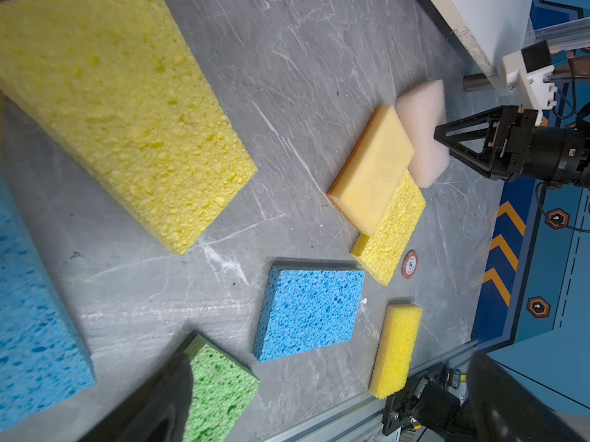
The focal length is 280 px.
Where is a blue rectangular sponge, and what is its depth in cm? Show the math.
Pixel: (311, 303)
Opposite edges: (301, 352), (317, 267)
Size in the image = √((317 - 301)² + (352 - 267)²) = 86 px
Real size ≈ 7.8 cm
Distance from the camera = focal length · real size / size in the image = 280 · 7.8 / 86 = 25.4 cm
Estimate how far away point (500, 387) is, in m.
0.078
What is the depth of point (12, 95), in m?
0.110
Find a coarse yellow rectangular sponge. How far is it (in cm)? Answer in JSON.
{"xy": [81, 47], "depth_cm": 11.9}
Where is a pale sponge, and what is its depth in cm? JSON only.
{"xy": [421, 104], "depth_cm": 32.9}
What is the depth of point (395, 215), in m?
0.348
